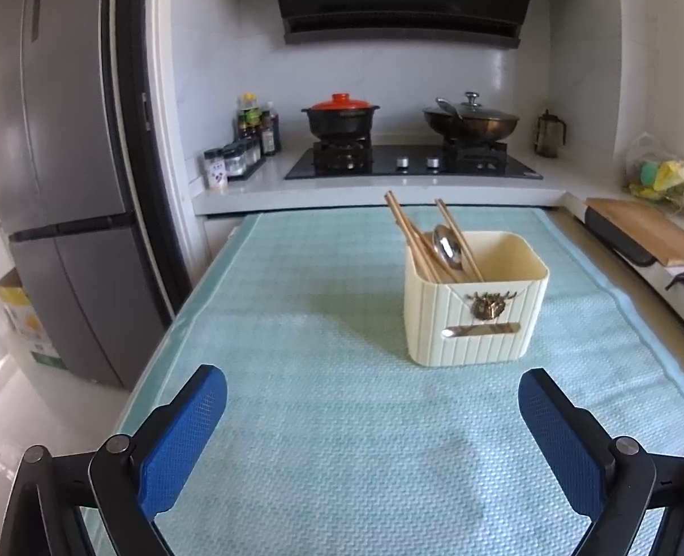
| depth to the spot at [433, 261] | 17.2 inches |
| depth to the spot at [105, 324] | 43.0 inches |
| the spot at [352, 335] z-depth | 18.9 inches |
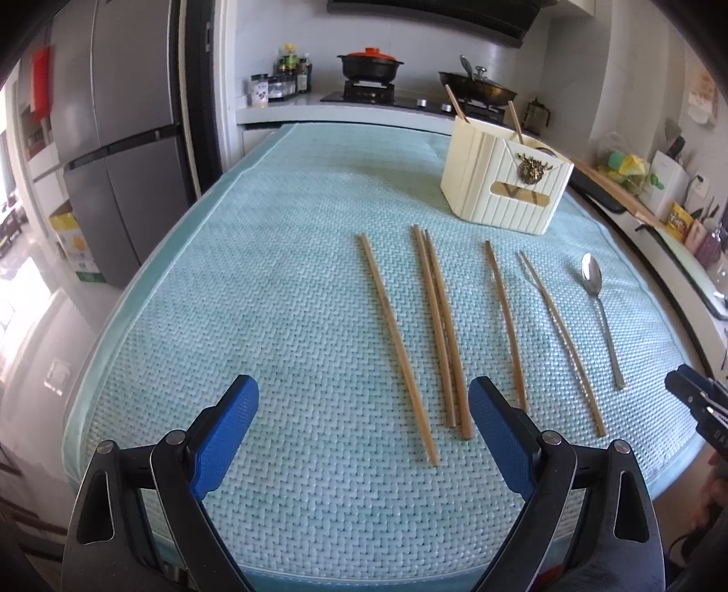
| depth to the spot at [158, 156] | 26.3 inches |
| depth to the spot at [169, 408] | 5.8 inches |
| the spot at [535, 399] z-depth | 6.9 inches |
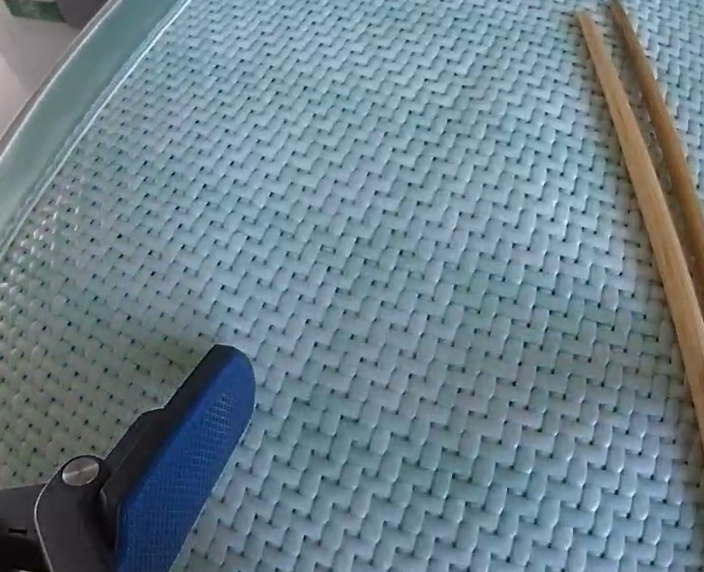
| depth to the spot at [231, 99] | 6.6 inches |
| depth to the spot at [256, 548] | 4.4 inches |
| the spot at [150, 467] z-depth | 3.3 inches |
